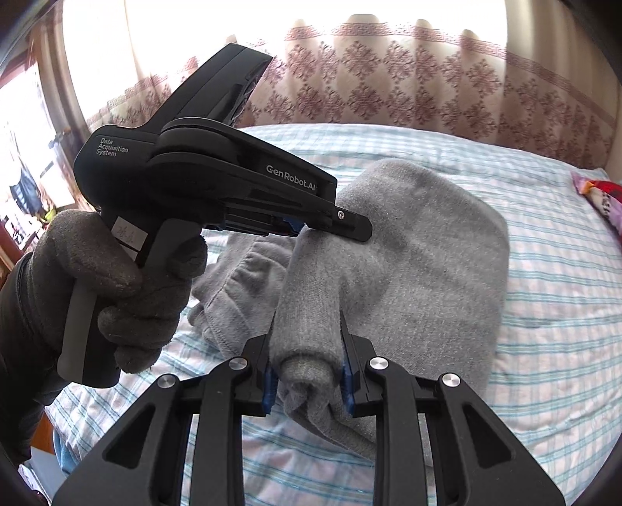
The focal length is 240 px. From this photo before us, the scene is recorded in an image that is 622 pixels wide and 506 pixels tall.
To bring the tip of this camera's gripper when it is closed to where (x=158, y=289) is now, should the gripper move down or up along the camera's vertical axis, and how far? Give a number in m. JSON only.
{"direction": "up", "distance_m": 0.022}

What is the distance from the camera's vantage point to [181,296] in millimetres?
100

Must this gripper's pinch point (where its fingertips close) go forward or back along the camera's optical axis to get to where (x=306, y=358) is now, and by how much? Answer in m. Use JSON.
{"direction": "back", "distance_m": 0.046}

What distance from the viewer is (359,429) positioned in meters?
0.106

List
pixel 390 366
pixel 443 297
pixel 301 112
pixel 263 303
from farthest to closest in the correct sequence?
pixel 301 112 → pixel 263 303 → pixel 443 297 → pixel 390 366

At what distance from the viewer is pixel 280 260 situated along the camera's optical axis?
0.812 feet

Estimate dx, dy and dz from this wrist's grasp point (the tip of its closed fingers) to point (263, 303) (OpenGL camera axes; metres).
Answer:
(-0.045, -0.009, -0.098)

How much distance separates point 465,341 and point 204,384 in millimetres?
175

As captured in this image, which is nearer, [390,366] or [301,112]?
[390,366]

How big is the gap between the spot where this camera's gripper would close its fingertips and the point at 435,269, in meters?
0.113

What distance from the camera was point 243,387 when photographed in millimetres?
70

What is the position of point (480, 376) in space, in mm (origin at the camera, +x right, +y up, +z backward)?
(132, -92, -131)

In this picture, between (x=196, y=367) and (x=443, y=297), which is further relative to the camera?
(x=196, y=367)

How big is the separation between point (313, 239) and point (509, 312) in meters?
0.234

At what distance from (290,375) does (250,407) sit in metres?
0.021

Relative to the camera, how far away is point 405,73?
0.513 meters

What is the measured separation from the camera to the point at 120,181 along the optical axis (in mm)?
63

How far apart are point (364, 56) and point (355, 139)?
0.410 metres

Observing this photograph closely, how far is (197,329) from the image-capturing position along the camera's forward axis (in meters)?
0.250

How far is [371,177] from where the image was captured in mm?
196

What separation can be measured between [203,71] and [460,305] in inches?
8.91

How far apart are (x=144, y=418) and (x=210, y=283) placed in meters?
0.206

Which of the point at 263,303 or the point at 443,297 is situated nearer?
the point at 443,297

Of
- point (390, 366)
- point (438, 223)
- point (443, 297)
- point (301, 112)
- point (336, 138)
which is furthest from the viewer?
point (301, 112)

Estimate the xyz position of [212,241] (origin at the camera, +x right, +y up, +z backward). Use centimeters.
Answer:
(-14.2, 2.2, -33.6)

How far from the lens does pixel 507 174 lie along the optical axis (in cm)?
34.6

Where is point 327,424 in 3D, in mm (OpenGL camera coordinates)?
(10, -89, -105)
